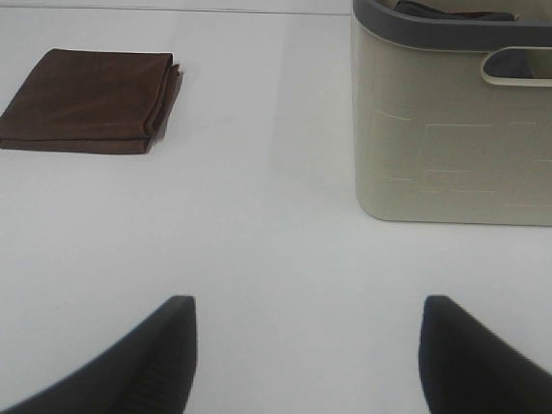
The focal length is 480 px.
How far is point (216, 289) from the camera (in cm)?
40.5
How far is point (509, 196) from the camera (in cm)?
40.3
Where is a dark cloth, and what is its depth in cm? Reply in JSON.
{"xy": [82, 101], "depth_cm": 52.6}
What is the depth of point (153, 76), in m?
0.552
